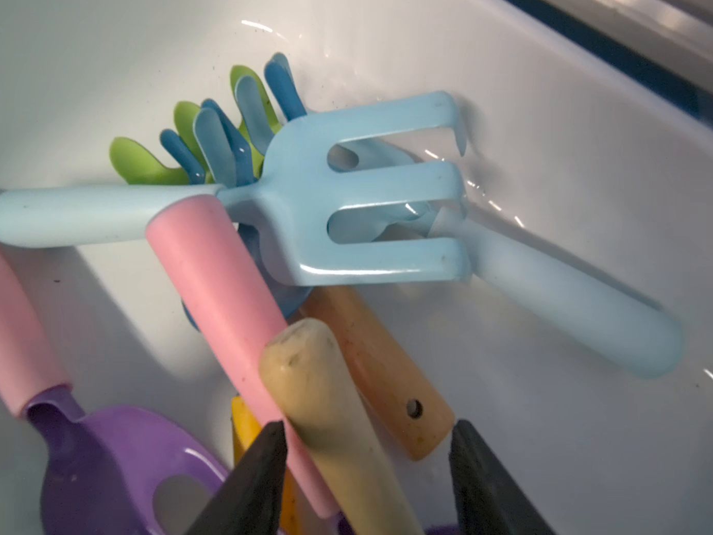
Based on this photo, what's the distance between the white plastic storage box at (560, 118) and pixel (407, 404) in m? Number only. 0.114
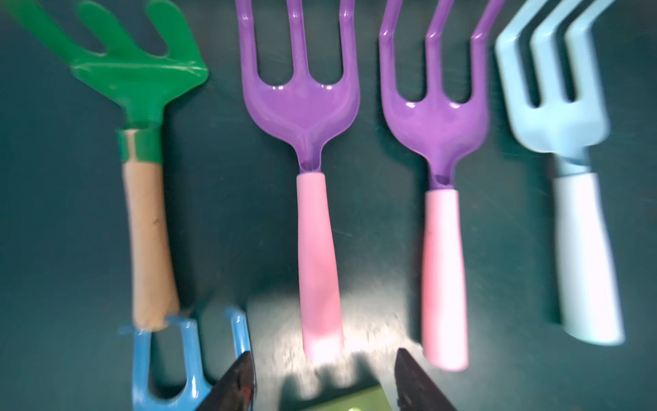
Based on this photo, what's the distance between pixel (481, 263) and the pink handle at (320, 270) in m? Number only. 0.114
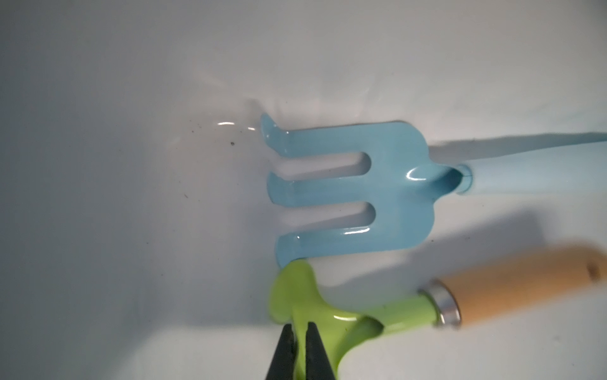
Based on this photo, what's the distance between pixel (238, 177) and the blue fork at (354, 190) in m? Number only. 0.060
